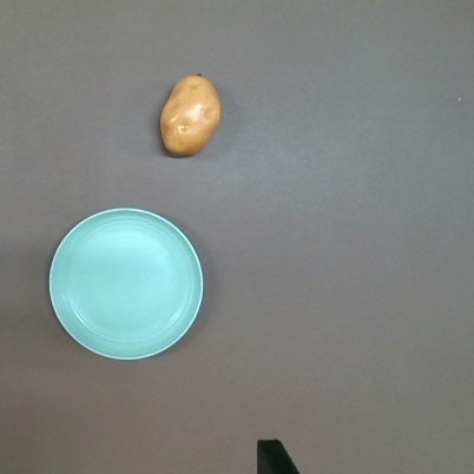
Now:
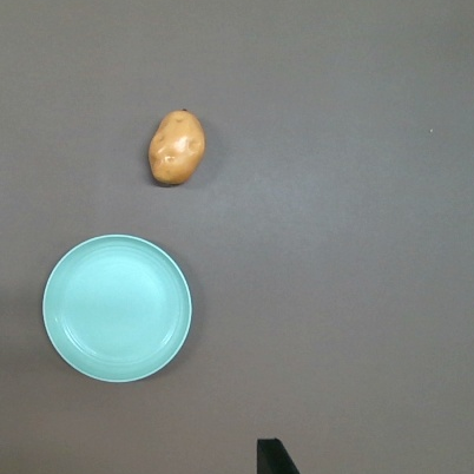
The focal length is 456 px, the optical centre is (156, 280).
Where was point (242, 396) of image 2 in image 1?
[251, 374]
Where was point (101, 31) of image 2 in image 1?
out of view
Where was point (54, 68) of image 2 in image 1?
[58, 27]
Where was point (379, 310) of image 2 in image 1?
[394, 288]
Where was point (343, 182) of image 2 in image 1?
[364, 154]
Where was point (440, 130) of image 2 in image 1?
[469, 99]
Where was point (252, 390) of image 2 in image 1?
[262, 368]
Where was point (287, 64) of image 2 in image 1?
[309, 24]
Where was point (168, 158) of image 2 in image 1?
[181, 128]
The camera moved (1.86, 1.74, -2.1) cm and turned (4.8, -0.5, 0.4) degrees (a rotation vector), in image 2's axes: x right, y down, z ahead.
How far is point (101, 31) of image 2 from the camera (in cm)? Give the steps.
Match in image 1: out of view, so can't triangulate
Depth by eye ≈ 59.2 cm
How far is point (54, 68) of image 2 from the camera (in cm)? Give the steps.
Match in image 1: (58, 27)
Lens distortion: small
With the camera's turn undone = (58, 27) rotated by (-4.8, 0.5, -0.4) degrees = (65, 76)
Shift in x = 65 − 54 = 11 px
Pixels from centre = 65 − 156 = -91 px
Depth = (focal length × move right − pixels from centre × move ahead) / shift = (456 × 1.86 − (-91) × (-2.1)) / 11 = (848.16 − 191.1) / 11 = 657.06 / 11 = 59.7 cm
